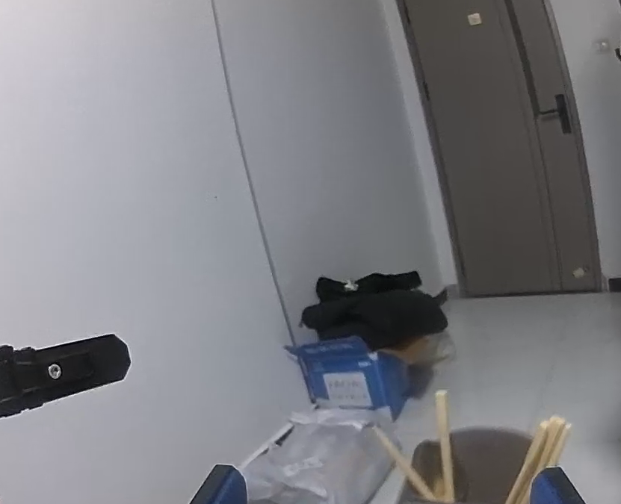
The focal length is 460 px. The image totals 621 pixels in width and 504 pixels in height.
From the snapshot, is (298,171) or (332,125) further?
(332,125)

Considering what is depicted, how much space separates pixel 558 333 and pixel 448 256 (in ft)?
3.171

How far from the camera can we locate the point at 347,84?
2068mm

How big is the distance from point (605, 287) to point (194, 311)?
208.9 cm

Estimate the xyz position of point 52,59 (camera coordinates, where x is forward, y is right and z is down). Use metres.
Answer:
(0.961, -0.657, -0.513)

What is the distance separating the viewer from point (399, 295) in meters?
1.468

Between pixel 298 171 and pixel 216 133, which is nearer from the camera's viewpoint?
pixel 216 133

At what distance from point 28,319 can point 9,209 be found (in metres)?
0.243

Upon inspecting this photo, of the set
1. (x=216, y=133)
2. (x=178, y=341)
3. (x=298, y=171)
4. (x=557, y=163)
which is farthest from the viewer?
(x=557, y=163)

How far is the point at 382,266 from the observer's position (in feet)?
6.908

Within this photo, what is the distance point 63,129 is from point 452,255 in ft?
7.251

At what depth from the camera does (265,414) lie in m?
1.363

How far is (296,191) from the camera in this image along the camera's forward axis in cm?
166.8

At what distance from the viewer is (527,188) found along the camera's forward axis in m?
2.299

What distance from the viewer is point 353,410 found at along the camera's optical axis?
1.350 metres

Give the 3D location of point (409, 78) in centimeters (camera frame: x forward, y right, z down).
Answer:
(251.3, 52.4, -102.5)

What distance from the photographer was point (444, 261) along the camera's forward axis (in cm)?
264.4

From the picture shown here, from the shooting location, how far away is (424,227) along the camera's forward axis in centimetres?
253.6

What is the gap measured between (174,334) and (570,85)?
2.173 metres

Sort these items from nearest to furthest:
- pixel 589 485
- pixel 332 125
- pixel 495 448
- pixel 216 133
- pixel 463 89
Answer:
pixel 495 448, pixel 589 485, pixel 216 133, pixel 332 125, pixel 463 89

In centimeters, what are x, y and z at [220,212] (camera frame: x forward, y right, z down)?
(135.8, -26.9, -12.3)

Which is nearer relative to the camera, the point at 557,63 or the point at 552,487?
the point at 552,487

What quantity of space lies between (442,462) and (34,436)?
918 millimetres
